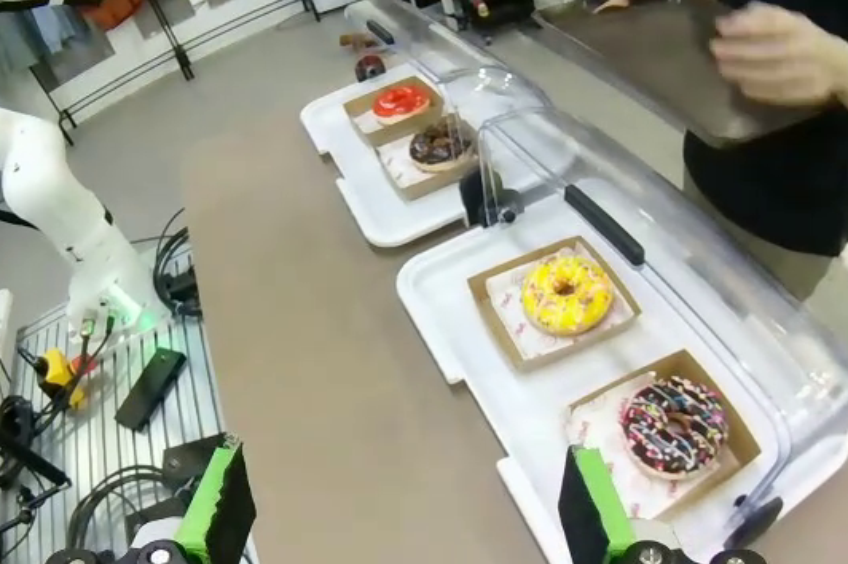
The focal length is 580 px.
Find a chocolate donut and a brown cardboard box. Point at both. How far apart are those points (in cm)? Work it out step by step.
Chocolate donut: pixel (443, 147), depth ≈ 80.5 cm
Brown cardboard box: pixel (478, 282), depth ≈ 62.4 cm
Gap in the image plane ≈ 20.1 cm
Depth gap = 80.5 − 62.4 = 18.1 cm
Straight-line distance = √(gap in the image plane² + depth gap²) = √(20.1² + 18.1²) = 27.0 cm
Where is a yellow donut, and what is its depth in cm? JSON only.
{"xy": [566, 293], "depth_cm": 58.5}
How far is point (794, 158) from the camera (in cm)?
53.6
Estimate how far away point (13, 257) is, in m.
2.89
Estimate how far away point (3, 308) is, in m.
1.09
